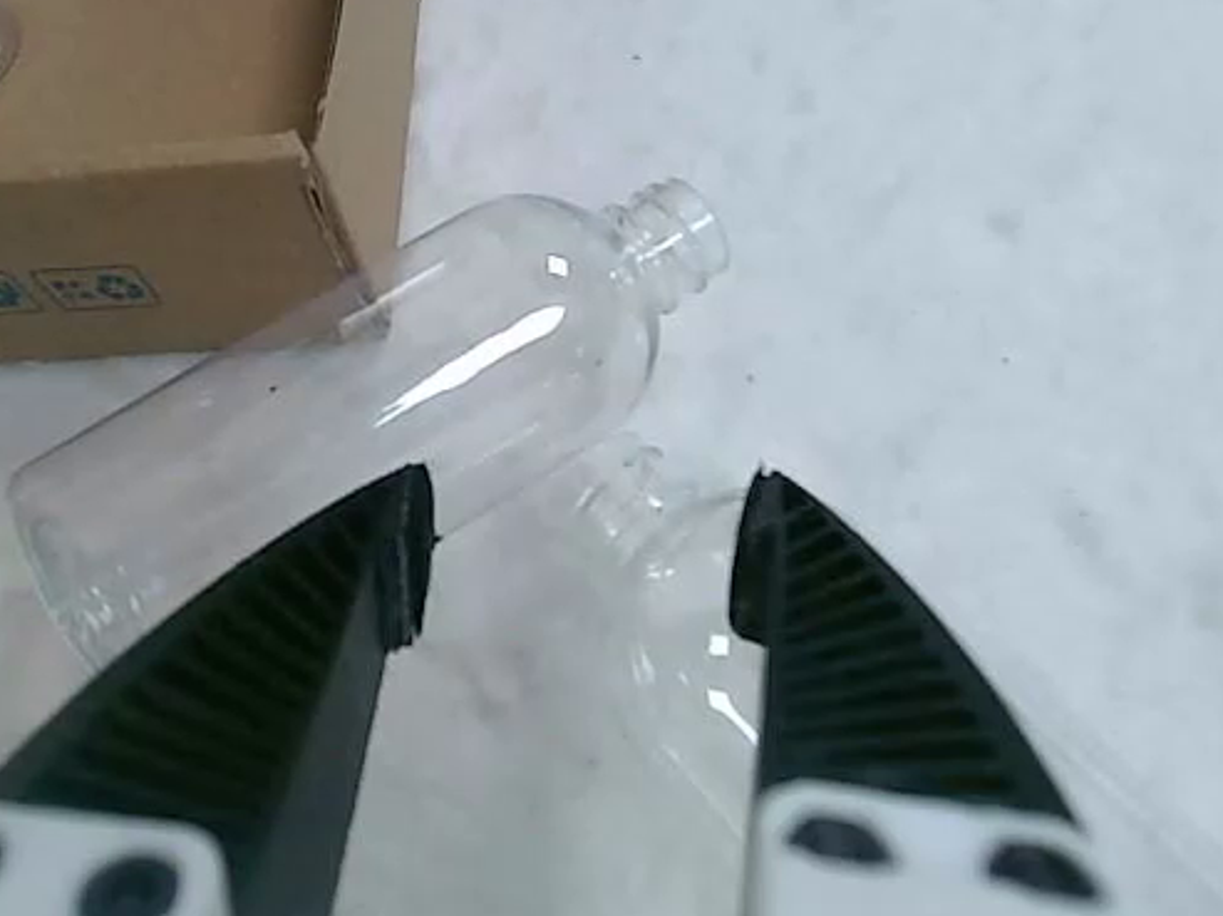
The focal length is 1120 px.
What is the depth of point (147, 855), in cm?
7.3
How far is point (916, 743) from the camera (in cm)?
8.7
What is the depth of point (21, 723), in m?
0.185
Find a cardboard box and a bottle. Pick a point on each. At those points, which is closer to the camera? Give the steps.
Cardboard box: at (189, 147), depth ~ 16.9 cm
Bottle: at (492, 351), depth ~ 20.3 cm
Compare the depths: 16.9 < 20.3
Closer: cardboard box
